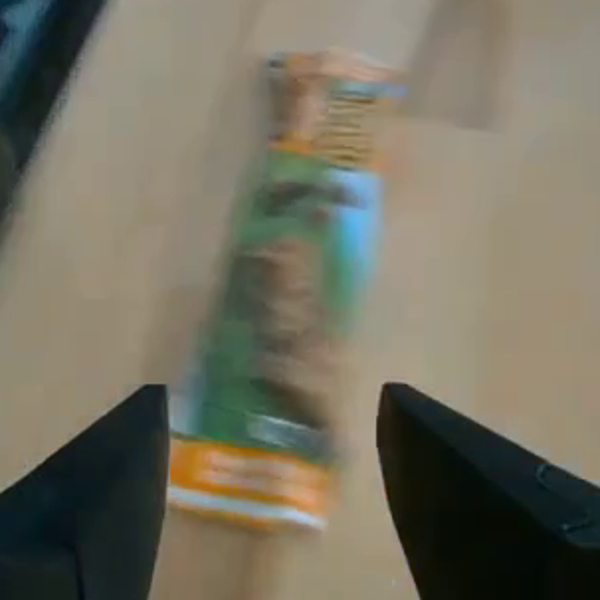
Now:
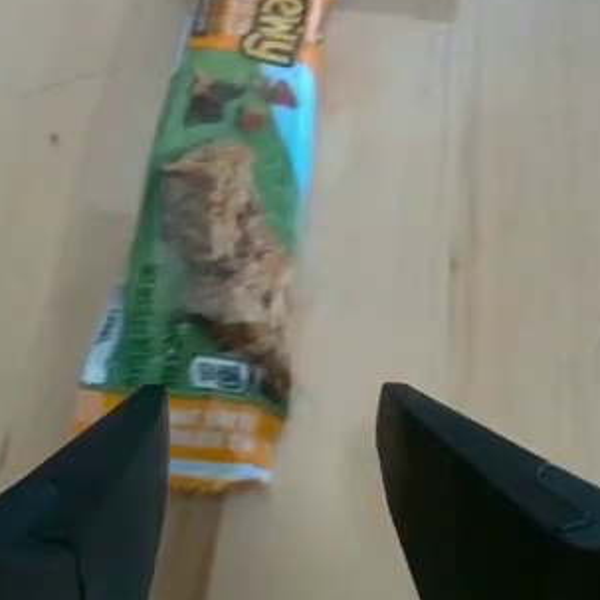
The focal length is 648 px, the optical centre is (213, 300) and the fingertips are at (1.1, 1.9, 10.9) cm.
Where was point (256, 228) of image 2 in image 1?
[316, 310]
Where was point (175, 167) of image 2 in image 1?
[248, 253]
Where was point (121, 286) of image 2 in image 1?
[200, 353]
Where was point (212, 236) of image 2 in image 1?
[277, 314]
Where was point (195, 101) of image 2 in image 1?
[269, 198]
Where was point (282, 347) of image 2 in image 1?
[330, 411]
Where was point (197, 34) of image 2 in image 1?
[273, 138]
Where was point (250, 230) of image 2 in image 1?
[311, 311]
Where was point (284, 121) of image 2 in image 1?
[346, 219]
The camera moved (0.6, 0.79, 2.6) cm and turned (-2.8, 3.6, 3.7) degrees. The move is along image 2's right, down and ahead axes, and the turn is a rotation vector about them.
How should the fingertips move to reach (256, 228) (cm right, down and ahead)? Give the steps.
Same point in image 1: (316, 310)
Lens distortion: small
Without the rotation = (316, 310) rotated by (2.8, -3.6, -3.7) degrees = (274, 273)
Disparity in y = 273 - 228 = 45 px
Pixels from centre = 273 - 300 = -27 px
Depth = (focal length × move down - pixels from centre × move ahead) / disparity = (648 × 0.79 - (-27) × 2.6) / 45 = (511.92 - (-70.2)) / 45 = 582.12 / 45 = 12.9 cm
Right of the camera = (x - centre x) × depth / focal length = (256 - 213) × 12.9 / 648 = 0.9 cm
Down from the camera = (y - centre y) × depth / focal length = (228 - 300) × 12.9 / 648 = -1.4 cm
Offset = (right, down, depth) - fingertips = (0.9, -1.4, 12.9) - (1.1, 1.9, 10.9) = (-0.2, -3.3, 2.0) cm
If I closed now, would that point be between the fingertips? no
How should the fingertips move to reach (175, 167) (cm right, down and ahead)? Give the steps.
Same point in image 1: (248, 253)
Lens distortion: small
Without the rotation = (248, 253) rotated by (2.8, -3.6, -3.7) degrees = (203, 220)
Disparity in y = 220 - 167 = 53 px
Pixels from centre = 220 - 300 = -80 px
Depth = (focal length × move down - pixels from centre × move ahead) / disparity = (648 × 0.79 - (-80) × 2.6) / 53 = (511.92 - (-208)) / 53 = 719.92 / 53 = 13.6 cm
Right of the camera = (x - centre x) × depth / focal length = (175 - 213) × 13.6 / 648 = -0.8 cm
Down from the camera = (y - centre y) × depth / focal length = (167 - 300) × 13.6 / 648 = -2.8 cm
Offset = (right, down, depth) - fingertips = (-0.8, -2.8, 13.6) - (1.1, 1.9, 10.9) = (-1.9, -4.7, 2.7) cm
If I closed now, would that point be between the fingertips? no
